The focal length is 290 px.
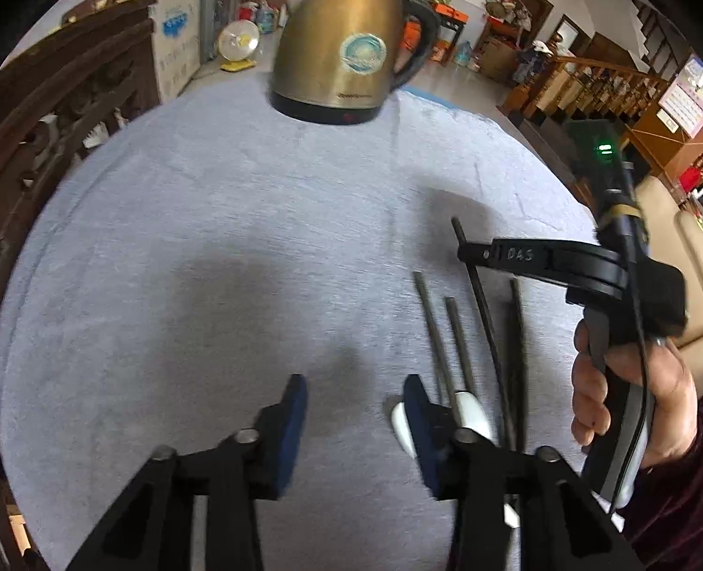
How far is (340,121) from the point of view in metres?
0.30

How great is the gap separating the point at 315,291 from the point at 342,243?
47mm

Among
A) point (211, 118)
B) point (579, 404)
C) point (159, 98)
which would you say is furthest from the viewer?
point (159, 98)

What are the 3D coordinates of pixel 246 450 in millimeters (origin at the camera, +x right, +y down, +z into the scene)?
(-29, 44, 65)

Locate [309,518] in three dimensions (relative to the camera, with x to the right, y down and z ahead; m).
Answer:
(-0.025, 0.134, 0.124)

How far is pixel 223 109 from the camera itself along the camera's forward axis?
288 millimetres

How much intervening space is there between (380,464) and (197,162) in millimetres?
298

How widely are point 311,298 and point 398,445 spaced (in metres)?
0.11

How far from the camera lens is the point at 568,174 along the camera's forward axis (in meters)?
1.73

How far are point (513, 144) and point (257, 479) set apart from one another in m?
0.58

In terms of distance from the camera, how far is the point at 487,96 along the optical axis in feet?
8.20

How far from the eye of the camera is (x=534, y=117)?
211.4 centimetres

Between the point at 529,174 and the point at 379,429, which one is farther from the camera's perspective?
the point at 529,174

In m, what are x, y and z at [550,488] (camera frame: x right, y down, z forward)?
(0.052, 0.050, 0.046)

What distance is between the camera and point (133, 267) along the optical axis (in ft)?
0.57

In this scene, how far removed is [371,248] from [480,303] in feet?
0.33

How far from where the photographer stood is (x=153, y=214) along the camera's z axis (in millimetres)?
197

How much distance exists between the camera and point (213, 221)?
0.20m

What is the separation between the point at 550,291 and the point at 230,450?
1.044ft

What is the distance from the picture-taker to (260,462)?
0.06m

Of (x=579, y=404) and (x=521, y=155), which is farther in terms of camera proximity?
(x=521, y=155)

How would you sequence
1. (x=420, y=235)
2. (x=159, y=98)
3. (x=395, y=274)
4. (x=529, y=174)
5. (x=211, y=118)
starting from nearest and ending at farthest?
(x=395, y=274)
(x=420, y=235)
(x=211, y=118)
(x=529, y=174)
(x=159, y=98)

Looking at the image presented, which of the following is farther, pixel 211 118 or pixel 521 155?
pixel 521 155
